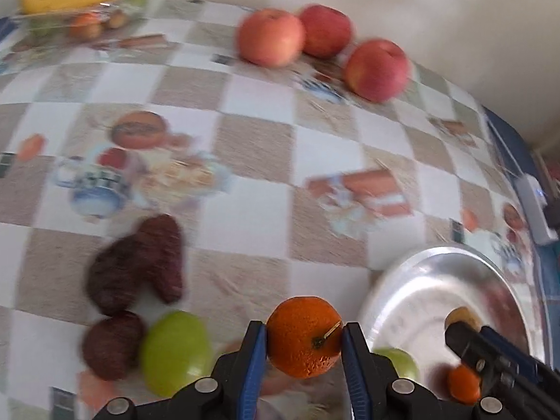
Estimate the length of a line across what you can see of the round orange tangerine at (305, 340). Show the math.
Physical size ≈ 3.5 cm
Opposite edges: (304, 296), (307, 379)
Size in the image = sqrt((307 - 304)^2 + (379 - 296)^2) = 83 px
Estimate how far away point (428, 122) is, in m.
0.339
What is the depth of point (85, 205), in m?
0.166
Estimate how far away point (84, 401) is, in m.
0.126
